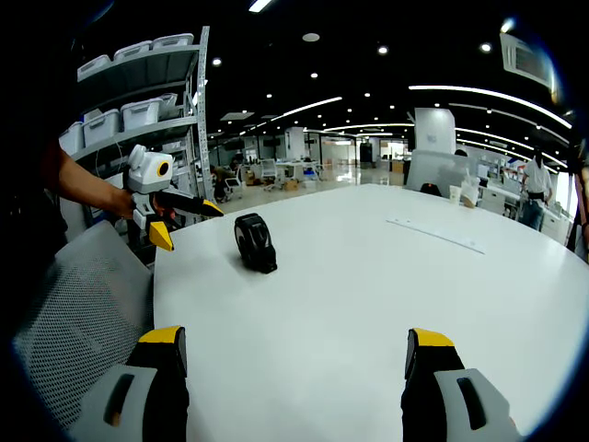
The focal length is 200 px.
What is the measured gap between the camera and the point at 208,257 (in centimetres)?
38.1

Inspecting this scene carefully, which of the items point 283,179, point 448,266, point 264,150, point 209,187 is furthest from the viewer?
point 264,150

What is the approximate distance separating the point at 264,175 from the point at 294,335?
5097 millimetres

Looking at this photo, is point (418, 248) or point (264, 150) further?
point (264, 150)

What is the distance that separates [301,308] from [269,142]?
5.967 m

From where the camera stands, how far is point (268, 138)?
17.541 ft

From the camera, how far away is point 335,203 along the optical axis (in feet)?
2.334

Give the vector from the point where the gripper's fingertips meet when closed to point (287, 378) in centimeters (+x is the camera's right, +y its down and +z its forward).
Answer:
(-1.3, 7.2, 2.1)

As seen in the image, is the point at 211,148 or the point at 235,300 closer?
the point at 235,300

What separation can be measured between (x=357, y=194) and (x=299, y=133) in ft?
17.266

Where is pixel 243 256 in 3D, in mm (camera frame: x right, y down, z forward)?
(-101, 41, 358)

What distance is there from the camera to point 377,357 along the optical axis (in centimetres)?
15.7

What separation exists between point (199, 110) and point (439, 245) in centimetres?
118.9

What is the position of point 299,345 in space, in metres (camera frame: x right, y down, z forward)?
(0.003, 0.118, 0.184)

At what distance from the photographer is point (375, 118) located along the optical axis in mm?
4742

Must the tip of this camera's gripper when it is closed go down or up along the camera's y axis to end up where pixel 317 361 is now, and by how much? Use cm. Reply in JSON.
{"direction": "down", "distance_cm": 6.4}

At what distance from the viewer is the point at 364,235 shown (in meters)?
0.429

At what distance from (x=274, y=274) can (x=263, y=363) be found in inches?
6.34

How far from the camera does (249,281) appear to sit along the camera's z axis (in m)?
0.299

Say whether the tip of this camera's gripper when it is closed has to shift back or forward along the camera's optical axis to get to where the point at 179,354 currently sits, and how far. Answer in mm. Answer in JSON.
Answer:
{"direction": "back", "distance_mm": 53}

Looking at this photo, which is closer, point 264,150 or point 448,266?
point 448,266

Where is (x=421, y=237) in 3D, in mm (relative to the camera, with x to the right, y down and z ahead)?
(296, 5, 398)

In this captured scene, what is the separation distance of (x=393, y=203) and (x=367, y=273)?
508 millimetres

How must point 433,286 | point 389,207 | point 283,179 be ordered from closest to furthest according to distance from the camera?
point 433,286 < point 389,207 < point 283,179

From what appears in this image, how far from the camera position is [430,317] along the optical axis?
0.190m

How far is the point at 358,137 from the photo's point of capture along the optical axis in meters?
5.008

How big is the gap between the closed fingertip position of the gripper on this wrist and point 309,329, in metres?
0.093
